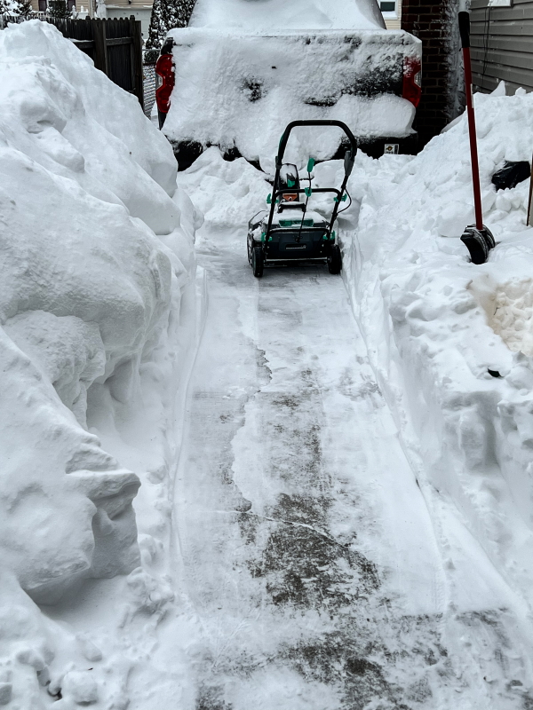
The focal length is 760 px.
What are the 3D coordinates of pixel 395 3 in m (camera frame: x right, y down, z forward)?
(4.03, -10.95, 23.61)

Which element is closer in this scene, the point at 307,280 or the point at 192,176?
the point at 307,280

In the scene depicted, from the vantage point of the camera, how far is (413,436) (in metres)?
3.59

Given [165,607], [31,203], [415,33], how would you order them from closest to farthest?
[165,607]
[31,203]
[415,33]

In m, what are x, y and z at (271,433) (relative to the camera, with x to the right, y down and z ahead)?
(0.02, 0.39, 3.73)

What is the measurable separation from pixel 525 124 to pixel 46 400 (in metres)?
4.62

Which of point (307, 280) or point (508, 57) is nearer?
point (307, 280)

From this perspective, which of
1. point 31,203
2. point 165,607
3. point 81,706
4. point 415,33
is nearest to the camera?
point 81,706

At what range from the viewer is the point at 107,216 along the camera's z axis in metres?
3.47

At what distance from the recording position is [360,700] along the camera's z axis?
2229 mm

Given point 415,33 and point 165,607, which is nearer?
point 165,607

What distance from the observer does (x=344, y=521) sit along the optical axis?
305 cm

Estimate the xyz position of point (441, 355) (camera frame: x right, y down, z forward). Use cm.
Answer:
(80, 0, 346)

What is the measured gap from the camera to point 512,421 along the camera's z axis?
292 cm

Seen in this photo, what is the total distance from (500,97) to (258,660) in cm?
553

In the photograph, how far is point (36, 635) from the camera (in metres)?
2.16

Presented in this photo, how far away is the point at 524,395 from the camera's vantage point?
2.91 meters

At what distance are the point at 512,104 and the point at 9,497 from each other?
17.1 ft

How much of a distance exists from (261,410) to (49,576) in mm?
1818

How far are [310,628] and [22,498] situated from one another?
102 centimetres

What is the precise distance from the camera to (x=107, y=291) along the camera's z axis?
3.16 m

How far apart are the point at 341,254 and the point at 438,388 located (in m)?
3.03

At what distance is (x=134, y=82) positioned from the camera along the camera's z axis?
10.8 metres
